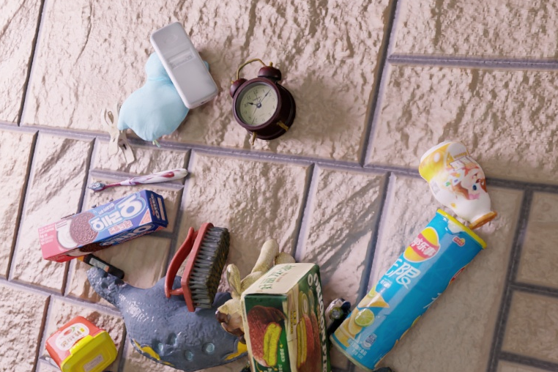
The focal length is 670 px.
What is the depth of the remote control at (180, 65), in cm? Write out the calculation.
Edges: (163, 27), (206, 102)
Actual size across the line of sight ≈ 13.2 cm
Apparent size = sqrt((206 - 163)^2 + (102 - 27)^2) = 86 px
Depth = focal length * actual size / apparent size = 670 * 13.2 / 86 = 102.8 cm
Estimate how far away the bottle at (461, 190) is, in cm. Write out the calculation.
Edges: (435, 145), (484, 224)
Actual size across the line of sight ≈ 11.3 cm
Apparent size = sqrt((484 - 435)^2 + (224 - 145)^2) = 93 px
Depth = focal length * actual size / apparent size = 670 * 11.3 / 93 = 81.4 cm
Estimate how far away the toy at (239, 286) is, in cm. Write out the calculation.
Edges: (276, 240), (219, 322)
Actual size across the line of sight ≈ 13.4 cm
Apparent size = sqrt((276 - 219)^2 + (322 - 240)^2) = 100 px
Depth = focal length * actual size / apparent size = 670 * 13.4 / 100 = 89.8 cm
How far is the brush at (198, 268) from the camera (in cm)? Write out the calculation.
Edges: (216, 226), (188, 310)
Actual size across the line of sight ≈ 12.7 cm
Apparent size = sqrt((216 - 188)^2 + (310 - 226)^2) = 89 px
Depth = focal length * actual size / apparent size = 670 * 12.7 / 89 = 95.6 cm
